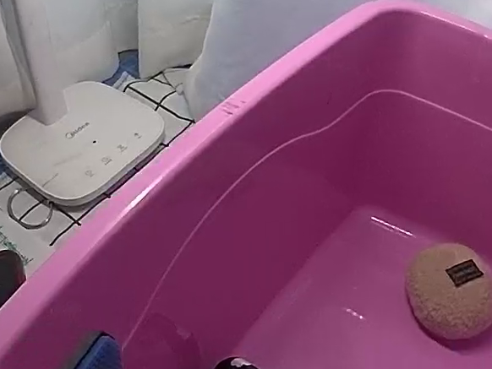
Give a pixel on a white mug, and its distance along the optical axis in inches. White mug not visible
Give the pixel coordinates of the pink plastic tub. (241, 126)
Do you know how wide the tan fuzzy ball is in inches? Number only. 2.4
